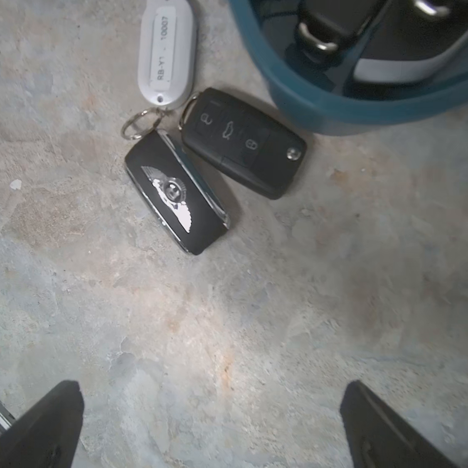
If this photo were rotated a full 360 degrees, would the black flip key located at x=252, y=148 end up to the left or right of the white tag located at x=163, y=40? right
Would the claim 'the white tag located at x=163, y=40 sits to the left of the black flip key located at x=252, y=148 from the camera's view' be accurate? yes
